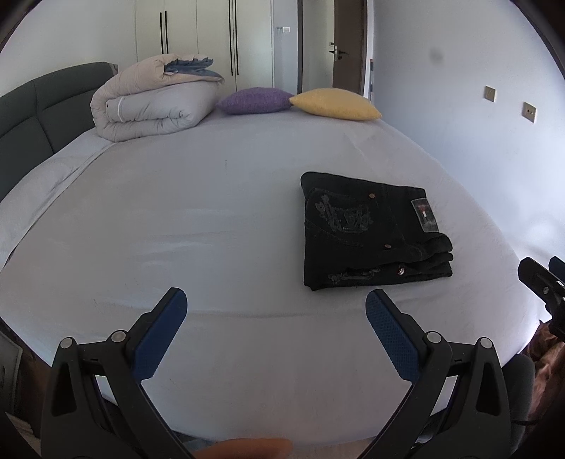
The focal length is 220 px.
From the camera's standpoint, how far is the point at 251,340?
0.740 ft

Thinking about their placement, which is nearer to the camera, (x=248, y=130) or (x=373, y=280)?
(x=373, y=280)

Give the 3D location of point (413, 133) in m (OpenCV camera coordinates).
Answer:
(1.335, -0.909, 1.693)

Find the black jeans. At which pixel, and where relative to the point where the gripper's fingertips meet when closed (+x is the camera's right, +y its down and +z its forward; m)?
(371, 233), offset (0.148, -0.024, 0.190)

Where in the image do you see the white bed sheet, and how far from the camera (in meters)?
(212, 226), 0.377 meters

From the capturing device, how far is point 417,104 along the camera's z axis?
4.963 feet

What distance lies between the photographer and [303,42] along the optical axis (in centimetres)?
216.5

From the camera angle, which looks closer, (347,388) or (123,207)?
(347,388)

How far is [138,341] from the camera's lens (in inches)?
2.52

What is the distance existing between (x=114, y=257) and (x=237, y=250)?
236mm

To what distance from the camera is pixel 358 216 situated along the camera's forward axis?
0.35 m

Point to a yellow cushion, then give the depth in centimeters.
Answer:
[335, 104], 85.4 centimeters

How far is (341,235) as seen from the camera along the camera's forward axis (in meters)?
0.31

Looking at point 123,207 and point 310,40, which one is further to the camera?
point 310,40

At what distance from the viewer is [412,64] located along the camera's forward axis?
1.39 m

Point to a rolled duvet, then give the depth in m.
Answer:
(155,99), 0.780 m

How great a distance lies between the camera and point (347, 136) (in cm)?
72.8

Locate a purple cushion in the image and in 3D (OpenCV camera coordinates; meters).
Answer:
[254, 101], at (-0.110, -0.635, 0.976)

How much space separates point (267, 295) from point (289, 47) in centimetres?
314.0

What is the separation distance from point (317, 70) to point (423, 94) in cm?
164.8

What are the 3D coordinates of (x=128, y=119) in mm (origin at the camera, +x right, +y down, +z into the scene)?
(-766, -552, 838)

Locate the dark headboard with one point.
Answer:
(32, 120)

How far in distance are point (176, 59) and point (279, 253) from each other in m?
1.11
